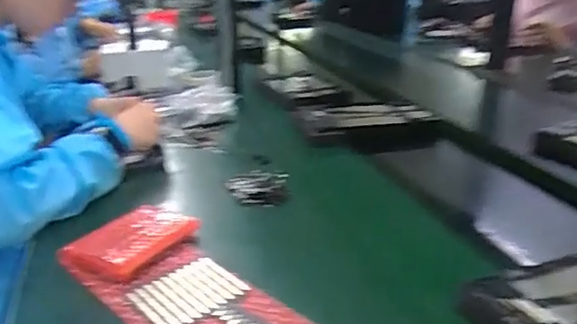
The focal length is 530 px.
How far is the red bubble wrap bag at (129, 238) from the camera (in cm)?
61.3
